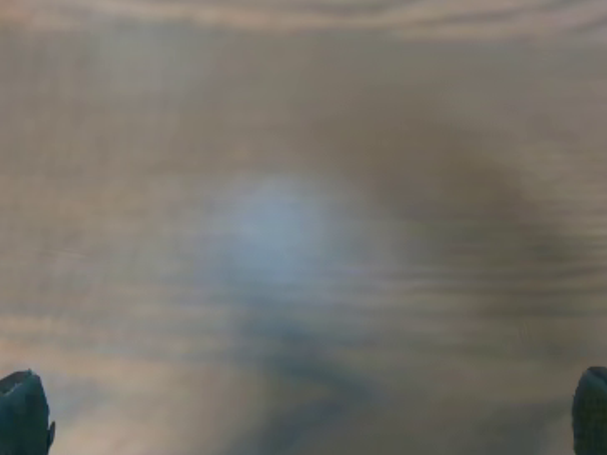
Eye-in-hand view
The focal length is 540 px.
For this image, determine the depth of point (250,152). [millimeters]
around 233 millimeters
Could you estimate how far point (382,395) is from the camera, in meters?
around 0.186 meters
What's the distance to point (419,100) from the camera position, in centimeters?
around 25.2 centimeters
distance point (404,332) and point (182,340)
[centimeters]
around 8.0 centimeters
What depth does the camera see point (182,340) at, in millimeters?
around 192 millimeters
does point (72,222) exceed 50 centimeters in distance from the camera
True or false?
false
